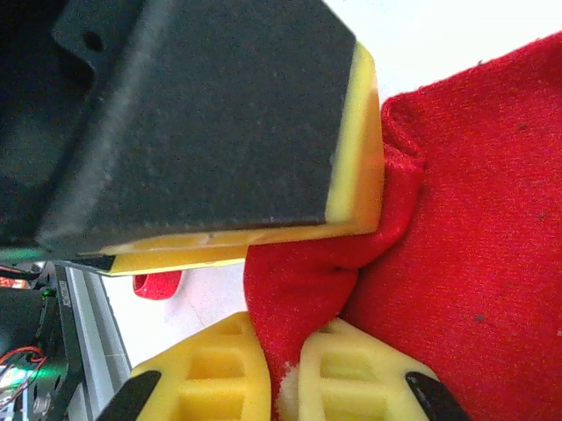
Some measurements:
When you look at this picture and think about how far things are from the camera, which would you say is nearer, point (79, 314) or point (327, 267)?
Point (327, 267)

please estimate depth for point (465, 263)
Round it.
8 centimetres

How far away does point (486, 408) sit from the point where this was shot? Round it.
7 centimetres

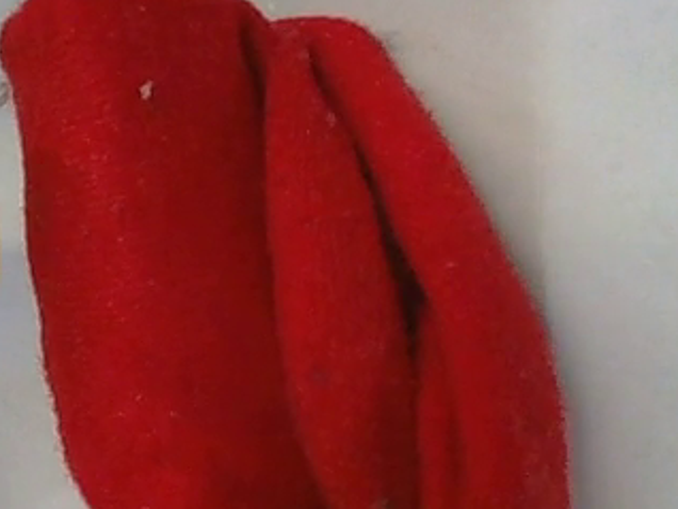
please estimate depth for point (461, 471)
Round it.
7 centimetres

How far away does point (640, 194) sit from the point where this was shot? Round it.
7 centimetres

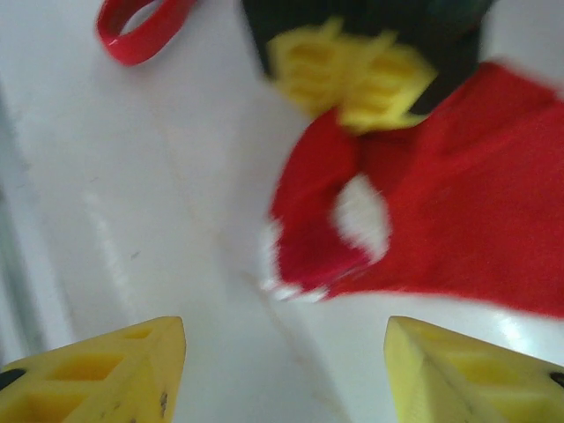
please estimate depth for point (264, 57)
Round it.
9 centimetres

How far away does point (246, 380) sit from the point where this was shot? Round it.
12 centimetres

